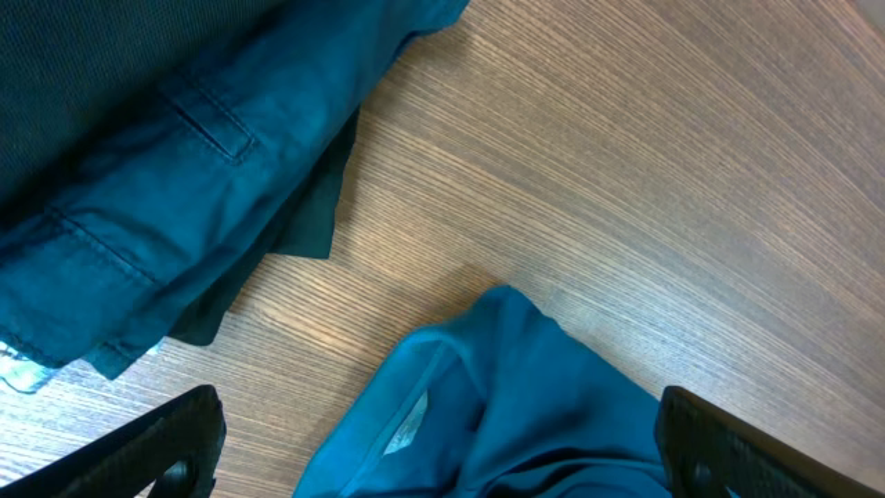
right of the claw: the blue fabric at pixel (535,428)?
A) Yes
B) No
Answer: A) Yes
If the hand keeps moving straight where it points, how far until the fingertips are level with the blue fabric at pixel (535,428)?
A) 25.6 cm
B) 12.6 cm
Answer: B) 12.6 cm
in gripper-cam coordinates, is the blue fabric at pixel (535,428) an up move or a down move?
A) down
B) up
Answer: A) down
